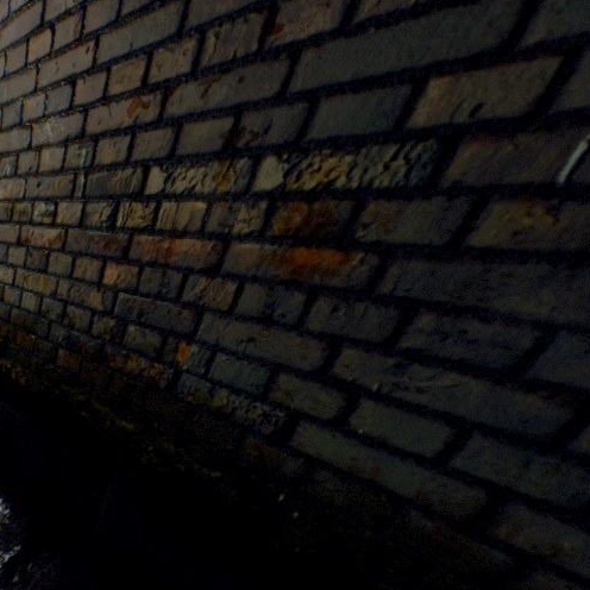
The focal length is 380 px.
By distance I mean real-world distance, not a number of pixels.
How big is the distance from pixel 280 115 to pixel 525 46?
37 cm

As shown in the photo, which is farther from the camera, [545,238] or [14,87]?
[14,87]

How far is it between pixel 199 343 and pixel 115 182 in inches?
19.3

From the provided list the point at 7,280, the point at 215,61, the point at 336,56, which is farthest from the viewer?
the point at 7,280

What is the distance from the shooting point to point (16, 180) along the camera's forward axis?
1.34m

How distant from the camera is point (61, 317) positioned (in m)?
1.28

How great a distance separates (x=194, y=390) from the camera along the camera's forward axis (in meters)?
0.92

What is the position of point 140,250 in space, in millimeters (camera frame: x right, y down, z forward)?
(-397, -116, 966)

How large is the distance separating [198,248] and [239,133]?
0.86ft

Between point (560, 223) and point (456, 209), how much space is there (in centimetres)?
12

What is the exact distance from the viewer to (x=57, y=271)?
125cm

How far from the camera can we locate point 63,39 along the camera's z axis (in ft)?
3.36

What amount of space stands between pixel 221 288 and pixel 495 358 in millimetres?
529

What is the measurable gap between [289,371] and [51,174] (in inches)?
40.5

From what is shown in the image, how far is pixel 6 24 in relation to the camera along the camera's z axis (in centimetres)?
120

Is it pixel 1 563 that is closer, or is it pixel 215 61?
pixel 215 61

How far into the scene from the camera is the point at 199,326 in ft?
2.88

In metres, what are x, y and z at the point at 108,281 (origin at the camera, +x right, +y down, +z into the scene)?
(-0.53, -0.04, 1.07)

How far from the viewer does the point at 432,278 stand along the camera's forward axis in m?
0.56

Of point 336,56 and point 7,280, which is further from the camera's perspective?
point 7,280

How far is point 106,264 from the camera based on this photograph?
3.51 ft

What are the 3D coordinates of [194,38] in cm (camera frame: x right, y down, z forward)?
(-21, -53, 75)

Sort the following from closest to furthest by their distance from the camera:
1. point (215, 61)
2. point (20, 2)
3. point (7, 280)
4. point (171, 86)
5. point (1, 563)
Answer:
1. point (215, 61)
2. point (171, 86)
3. point (1, 563)
4. point (20, 2)
5. point (7, 280)
